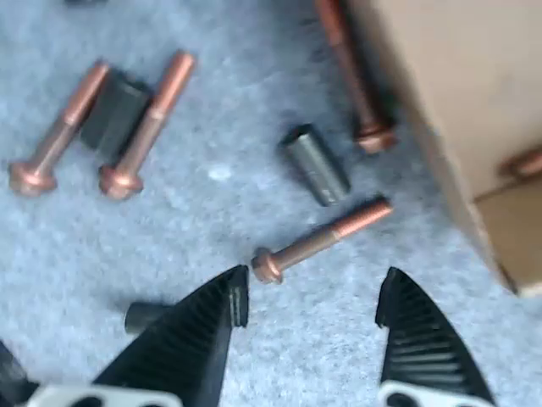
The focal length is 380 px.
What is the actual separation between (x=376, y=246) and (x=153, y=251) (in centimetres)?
11.7

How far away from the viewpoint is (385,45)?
0.398ft

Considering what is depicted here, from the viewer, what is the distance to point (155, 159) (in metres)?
0.18

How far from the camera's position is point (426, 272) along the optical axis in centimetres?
20.0

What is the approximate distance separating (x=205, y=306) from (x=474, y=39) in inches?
5.60

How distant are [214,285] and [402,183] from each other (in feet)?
0.35

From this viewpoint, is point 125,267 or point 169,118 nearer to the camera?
point 169,118

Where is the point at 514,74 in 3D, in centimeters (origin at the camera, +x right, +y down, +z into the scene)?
(9.5, -5.3, 15.6)

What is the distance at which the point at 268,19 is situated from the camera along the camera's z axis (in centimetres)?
15.3

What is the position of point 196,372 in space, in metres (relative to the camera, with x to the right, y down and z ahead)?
(-0.018, 0.036, 0.083)

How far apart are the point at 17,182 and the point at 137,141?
0.196 ft

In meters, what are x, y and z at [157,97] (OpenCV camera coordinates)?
(-0.052, -0.044, 0.161)

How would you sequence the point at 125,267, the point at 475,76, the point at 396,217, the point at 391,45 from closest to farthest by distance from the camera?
the point at 391,45 → the point at 475,76 → the point at 396,217 → the point at 125,267

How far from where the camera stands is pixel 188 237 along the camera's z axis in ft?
0.65

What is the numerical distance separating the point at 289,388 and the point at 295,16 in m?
0.21

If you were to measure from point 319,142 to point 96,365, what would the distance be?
0.669ft

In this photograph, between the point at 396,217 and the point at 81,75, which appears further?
the point at 396,217

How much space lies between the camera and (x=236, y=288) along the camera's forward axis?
4.37 inches

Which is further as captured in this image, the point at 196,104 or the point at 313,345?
the point at 313,345

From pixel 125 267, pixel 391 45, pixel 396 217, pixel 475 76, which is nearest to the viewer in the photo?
pixel 391 45

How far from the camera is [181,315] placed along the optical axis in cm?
9.9

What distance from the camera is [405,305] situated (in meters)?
0.10

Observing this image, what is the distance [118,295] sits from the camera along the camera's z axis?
0.716 feet
